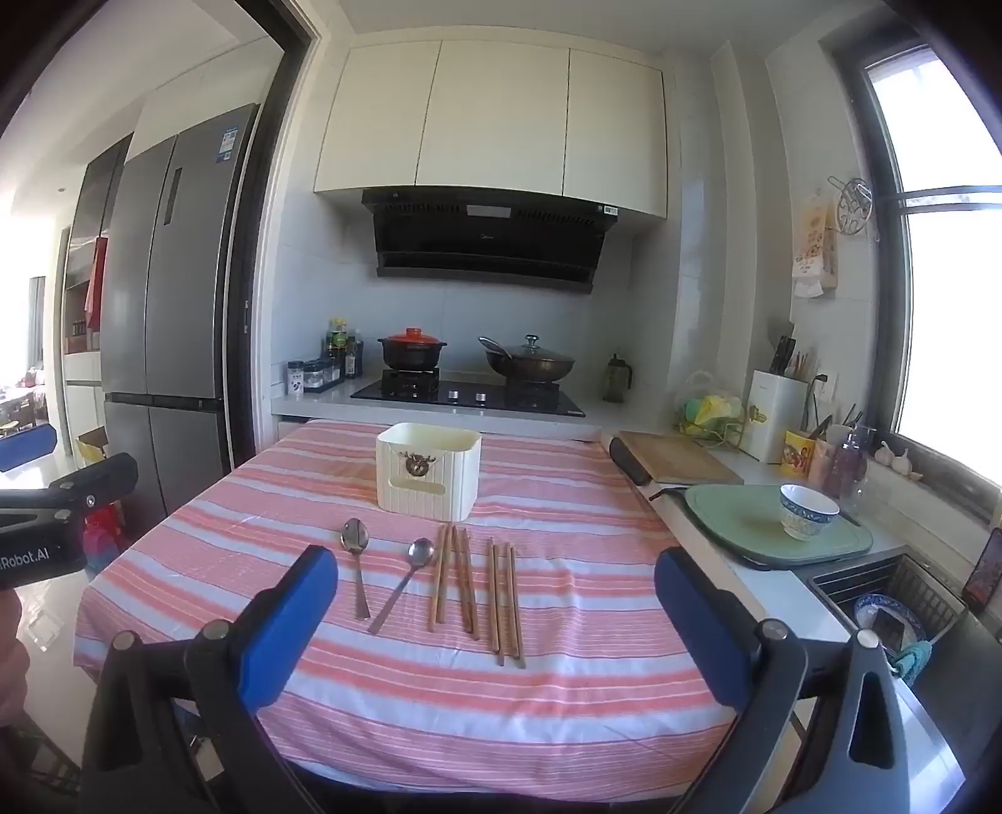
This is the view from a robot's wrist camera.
[INFO] the red-lidded pot breadth: 20.9 centimetres
[INFO] estimated 3D distance, the red-lidded pot @ (x=412, y=349) to the metal spoon @ (x=423, y=549): 91.5 centimetres
[INFO] the metal spoon @ (x=423, y=549) depth: 50.8 centimetres
[INFO] the striped pink cloth z-depth: 28.1 centimetres
